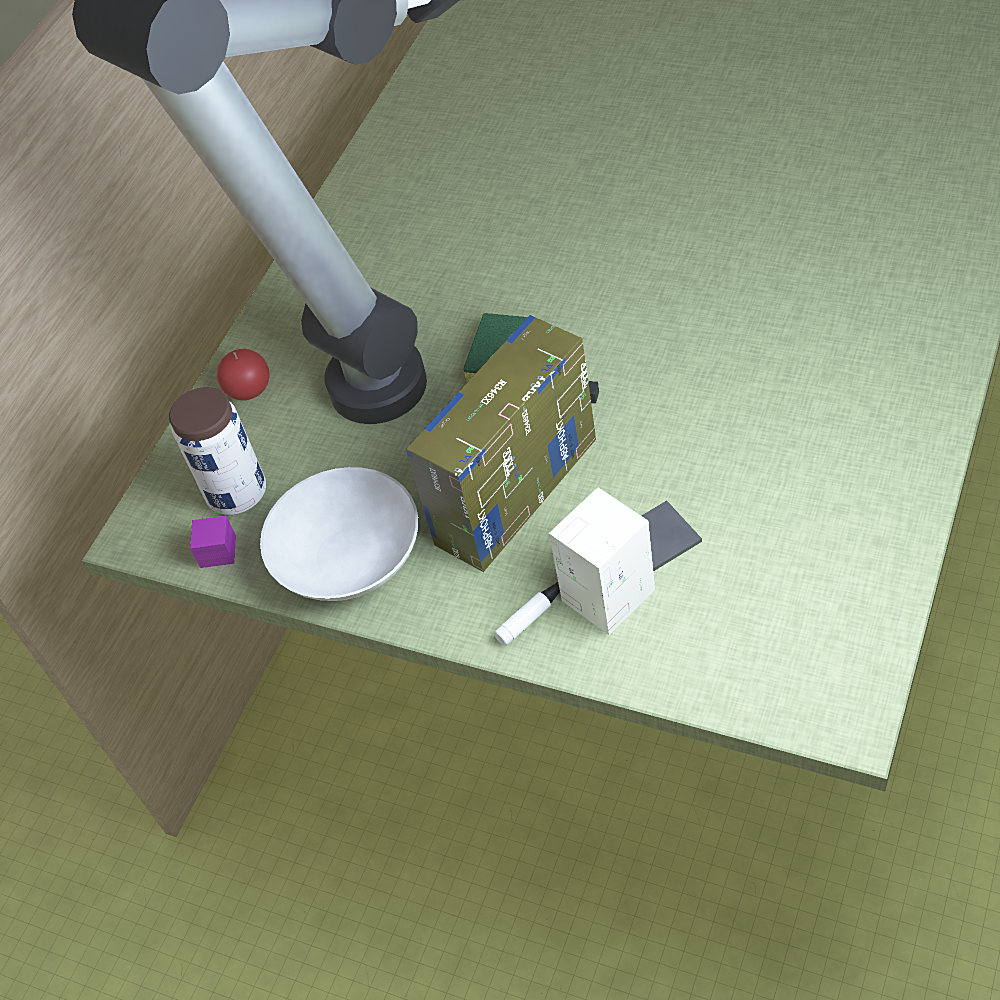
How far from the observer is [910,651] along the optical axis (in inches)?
57.00

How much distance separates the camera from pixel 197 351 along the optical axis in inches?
83.45

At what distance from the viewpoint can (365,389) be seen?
1.707 m

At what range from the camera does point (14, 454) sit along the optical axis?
1.787 m

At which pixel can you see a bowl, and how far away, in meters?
(339, 533), 1.628 meters

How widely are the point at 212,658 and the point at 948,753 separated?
3.785 feet

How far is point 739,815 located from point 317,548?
37.59 inches

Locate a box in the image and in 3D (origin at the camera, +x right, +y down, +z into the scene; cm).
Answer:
(603, 560), at (9.9, 5.8, 141.4)

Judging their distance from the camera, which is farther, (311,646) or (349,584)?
(311,646)

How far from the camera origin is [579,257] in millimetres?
1841

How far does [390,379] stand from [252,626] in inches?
34.52

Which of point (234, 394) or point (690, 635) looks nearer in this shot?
point (690, 635)

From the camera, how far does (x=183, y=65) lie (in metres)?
1.240

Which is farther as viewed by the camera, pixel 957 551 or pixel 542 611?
pixel 957 551

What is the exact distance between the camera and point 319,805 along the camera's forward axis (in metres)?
2.369

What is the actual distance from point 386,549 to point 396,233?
1.652 feet

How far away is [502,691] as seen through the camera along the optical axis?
2449mm

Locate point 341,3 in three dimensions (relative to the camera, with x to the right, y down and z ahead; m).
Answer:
(-0.152, -0.475, 1.420)

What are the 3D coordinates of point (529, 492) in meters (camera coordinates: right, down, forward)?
(0.031, -0.008, 1.582)
